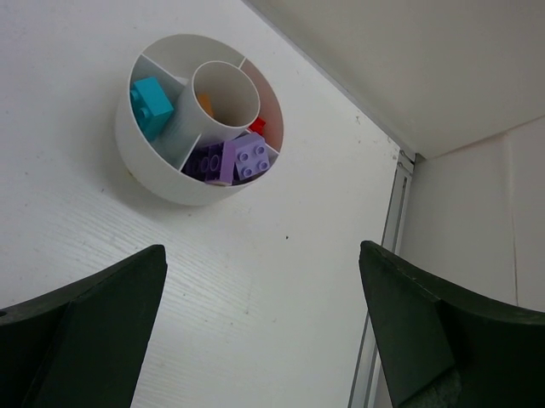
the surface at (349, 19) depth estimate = 499 millimetres
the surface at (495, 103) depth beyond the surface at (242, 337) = 172 millimetres
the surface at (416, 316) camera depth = 89 millimetres
